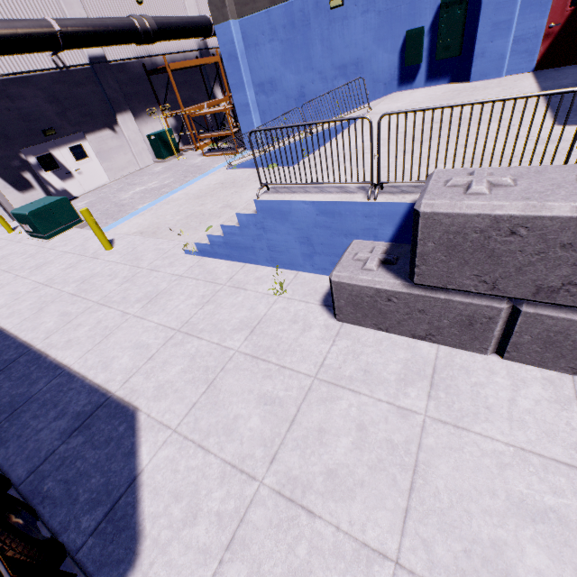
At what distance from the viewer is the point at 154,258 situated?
7.09 metres

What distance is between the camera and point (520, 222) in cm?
238

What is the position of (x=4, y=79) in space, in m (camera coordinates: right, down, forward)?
(-11.72, -8.60, 11.89)

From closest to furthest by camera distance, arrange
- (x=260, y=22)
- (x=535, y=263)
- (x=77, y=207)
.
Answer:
(x=535, y=263), (x=260, y=22), (x=77, y=207)

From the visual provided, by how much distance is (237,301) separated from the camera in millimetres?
5082

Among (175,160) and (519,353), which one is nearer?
(519,353)

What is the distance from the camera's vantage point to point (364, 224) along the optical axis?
4191 mm

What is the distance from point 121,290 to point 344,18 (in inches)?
483

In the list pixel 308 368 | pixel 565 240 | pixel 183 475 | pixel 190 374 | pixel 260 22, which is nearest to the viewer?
pixel 565 240

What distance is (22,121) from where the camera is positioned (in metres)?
12.6

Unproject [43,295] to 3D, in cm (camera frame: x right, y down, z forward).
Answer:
(-568, 16, 669)

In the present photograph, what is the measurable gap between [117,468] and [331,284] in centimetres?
326

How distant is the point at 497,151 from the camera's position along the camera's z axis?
14.7ft

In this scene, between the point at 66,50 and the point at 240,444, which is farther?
the point at 66,50

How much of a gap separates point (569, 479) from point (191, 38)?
950 inches

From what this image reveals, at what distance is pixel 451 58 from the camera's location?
32.5 feet

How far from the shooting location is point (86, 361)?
461 centimetres

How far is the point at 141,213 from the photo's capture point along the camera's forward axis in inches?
411

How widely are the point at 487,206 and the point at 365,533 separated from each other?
2.90m

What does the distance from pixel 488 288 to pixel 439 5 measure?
37.8 feet

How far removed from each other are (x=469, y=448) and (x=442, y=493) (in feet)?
1.64

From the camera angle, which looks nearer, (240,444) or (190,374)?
(240,444)

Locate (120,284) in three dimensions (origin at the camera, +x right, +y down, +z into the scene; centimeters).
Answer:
(-372, -9, 639)
